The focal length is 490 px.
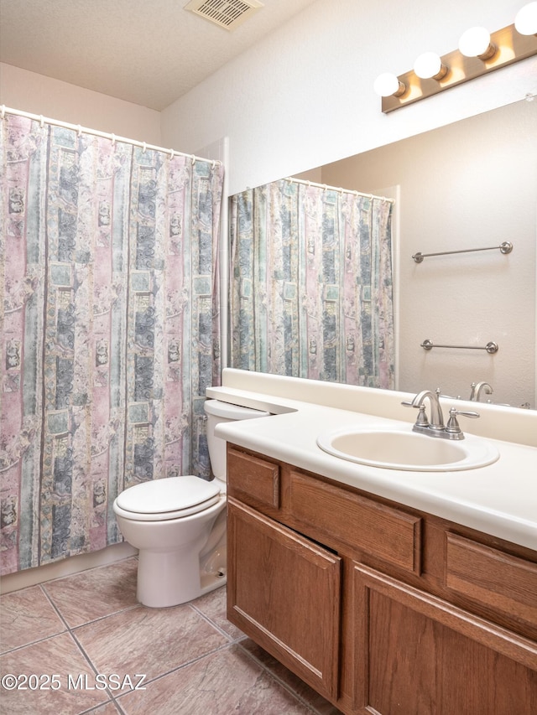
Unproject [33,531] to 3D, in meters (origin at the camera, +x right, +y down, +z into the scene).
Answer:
(-1.01, 0.74, 2.12)

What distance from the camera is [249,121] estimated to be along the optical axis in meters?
2.46

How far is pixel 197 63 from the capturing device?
2578 mm

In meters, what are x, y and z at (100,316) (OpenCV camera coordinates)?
(-0.76, -0.19, 2.23)

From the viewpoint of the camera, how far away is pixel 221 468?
230 cm

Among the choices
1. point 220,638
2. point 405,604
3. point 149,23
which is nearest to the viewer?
point 405,604

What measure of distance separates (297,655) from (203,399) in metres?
1.37

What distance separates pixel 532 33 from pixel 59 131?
176 cm

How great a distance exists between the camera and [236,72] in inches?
99.3

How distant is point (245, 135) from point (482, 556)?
2202 mm

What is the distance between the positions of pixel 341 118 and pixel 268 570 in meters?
1.70

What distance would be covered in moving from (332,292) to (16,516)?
1621mm

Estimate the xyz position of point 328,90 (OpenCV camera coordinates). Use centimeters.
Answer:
(25, -109, 203)

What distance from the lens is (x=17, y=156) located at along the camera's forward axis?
2.01m

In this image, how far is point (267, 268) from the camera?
7.89 ft

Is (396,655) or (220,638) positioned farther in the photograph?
(220,638)

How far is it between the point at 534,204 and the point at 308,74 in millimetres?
1207

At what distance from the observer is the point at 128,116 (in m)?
3.06

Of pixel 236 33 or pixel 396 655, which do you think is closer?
pixel 396 655

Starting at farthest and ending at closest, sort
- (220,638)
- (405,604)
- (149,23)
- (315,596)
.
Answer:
(149,23) > (220,638) > (315,596) > (405,604)

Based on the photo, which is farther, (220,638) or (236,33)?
(236,33)

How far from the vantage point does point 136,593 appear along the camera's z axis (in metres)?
2.09

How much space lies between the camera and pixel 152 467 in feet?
7.94
